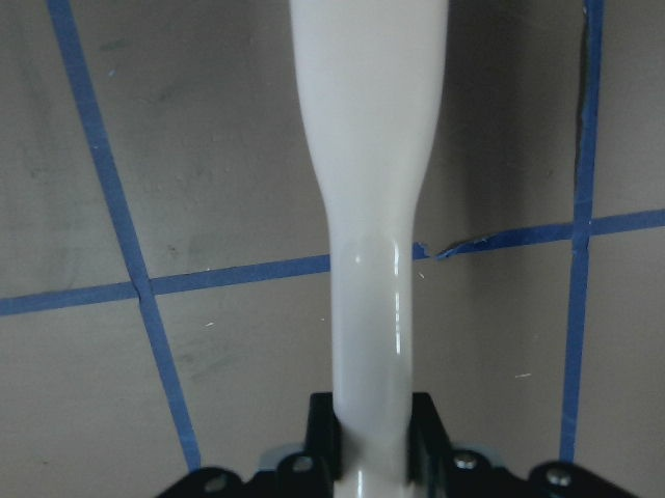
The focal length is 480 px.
The distance from the camera to the spot at [611, 434] is 0.311 meters.
Measured from the camera, the spot at [29, 294] is 0.261 meters away.
The estimated depth of the spot at [521, 403] from the camera is 0.299 meters.
As the crow flies, the spot at [5, 242] to the spot at [223, 420] is 0.158 meters.
In camera coordinates, the spot at [5, 242] has a depth of 0.250 meters.
Measured in 3D, the distance from the spot at [566, 155] to the spot at [611, 434] is 0.193 meters.
